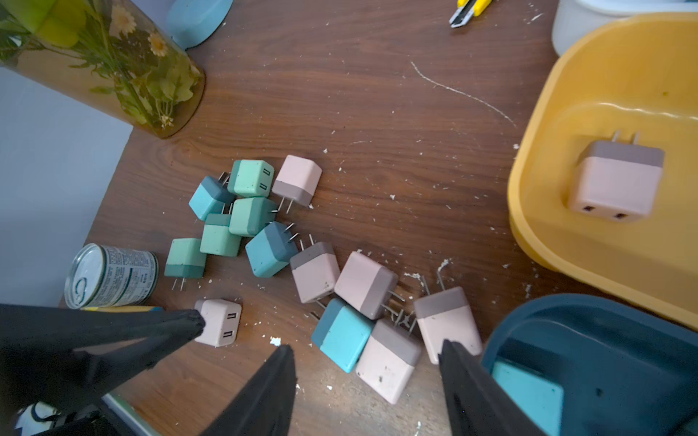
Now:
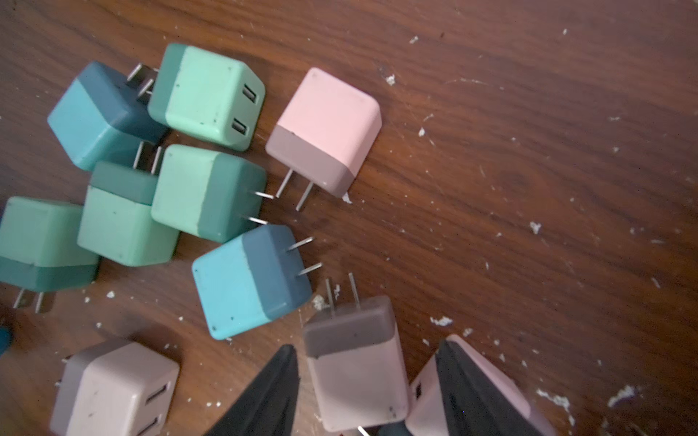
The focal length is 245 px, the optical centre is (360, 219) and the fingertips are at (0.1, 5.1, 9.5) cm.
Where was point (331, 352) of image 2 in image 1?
[300, 265]
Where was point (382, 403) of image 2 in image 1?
[322, 281]
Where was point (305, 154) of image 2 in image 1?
[286, 189]
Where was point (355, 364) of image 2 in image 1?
[310, 267]
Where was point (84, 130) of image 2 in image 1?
[203, 203]
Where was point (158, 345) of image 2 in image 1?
[232, 299]
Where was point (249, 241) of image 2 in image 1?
[266, 229]
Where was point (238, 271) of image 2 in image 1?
[263, 242]
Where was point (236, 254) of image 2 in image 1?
[262, 236]
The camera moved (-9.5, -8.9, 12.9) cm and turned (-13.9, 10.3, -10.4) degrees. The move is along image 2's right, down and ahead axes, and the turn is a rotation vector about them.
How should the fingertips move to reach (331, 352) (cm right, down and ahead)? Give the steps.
In image 1: (300, 265)
Lens distortion: small
Without the rotation = (300, 265) rotated by (13.9, -10.3, 10.4) degrees = (249, 190)
Disparity in y = 190 - 352 = -162 px
Pixels from centre = 190 - 219 = -29 px
Depth = (focal length · move down - pixels from centre · move ahead) / disparity = (245 · (-8.9) - (-29) · 12.9) / (-162) = (-2180.5 - (-374.1)) / (-162) = -1806.4 / (-162) = 11.2 cm
Right of the camera ≈ -1.3 cm
Down from the camera ≈ 5.7 cm
From the fingertips = (right, down, depth) - fingertips = (-1.3, 5.7, 11.2) - (0.1, 5.1, 9.5) = (-1.4, 0.6, 1.7) cm
Between the fingers? maybe
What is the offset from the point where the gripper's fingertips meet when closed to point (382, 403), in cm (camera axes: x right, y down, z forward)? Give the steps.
In image 1: (322, 281)
Lens distortion: small
Without the rotation = (322, 281) rotated by (13.9, -10.3, 10.4) degrees = (271, 210)
Disparity in y = 210 - 403 = -193 px
Pixels from centre = 210 - 219 = -9 px
Depth = (focal length · move down - pixels from centre · move ahead) / disparity = (245 · (-8.9) - (-9) · 12.9) / (-193) = (-2180.5 - (-116.1)) / (-193) = -2064.4 / (-193) = 10.7 cm
Right of the camera ≈ 1.0 cm
Down from the camera ≈ 7.5 cm
From the fingertips = (right, down, depth) - fingertips = (1.0, 7.5, 10.7) - (0.1, 5.1, 9.5) = (0.9, 2.4, 1.2) cm
Between the fingers? no
